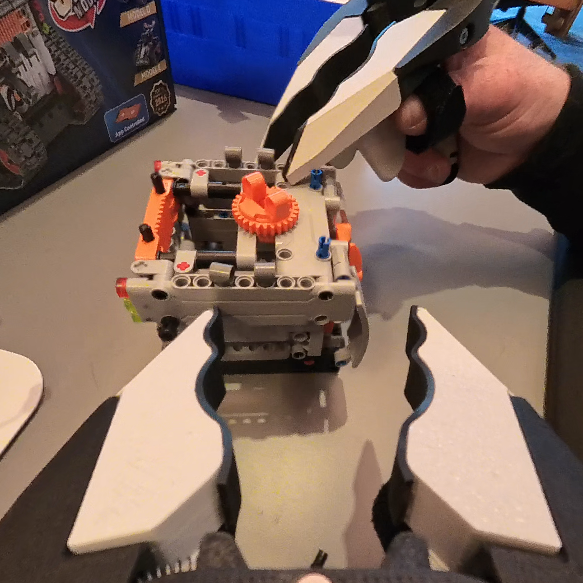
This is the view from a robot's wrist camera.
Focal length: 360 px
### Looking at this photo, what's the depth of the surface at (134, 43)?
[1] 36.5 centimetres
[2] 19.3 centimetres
[1]

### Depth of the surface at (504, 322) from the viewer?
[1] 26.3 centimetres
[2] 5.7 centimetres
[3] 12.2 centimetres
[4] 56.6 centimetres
[1]

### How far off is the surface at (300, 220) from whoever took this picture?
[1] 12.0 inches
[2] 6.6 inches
[2]

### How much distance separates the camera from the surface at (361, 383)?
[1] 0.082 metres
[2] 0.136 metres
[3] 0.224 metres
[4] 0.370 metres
[3]

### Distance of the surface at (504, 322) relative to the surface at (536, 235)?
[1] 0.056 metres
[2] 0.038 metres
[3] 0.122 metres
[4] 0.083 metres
[3]

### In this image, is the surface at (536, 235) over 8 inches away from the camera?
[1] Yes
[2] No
[1]

